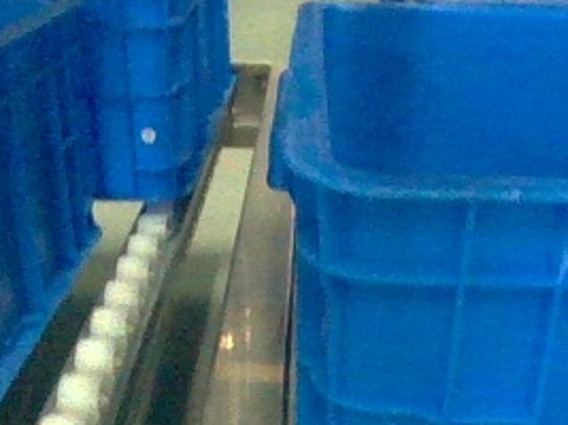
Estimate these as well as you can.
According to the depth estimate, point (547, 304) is 24.2 cm from the camera.
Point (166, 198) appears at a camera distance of 66.1 cm.
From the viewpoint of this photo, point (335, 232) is 24.0 cm away.
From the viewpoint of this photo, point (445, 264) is 23.9 cm away.
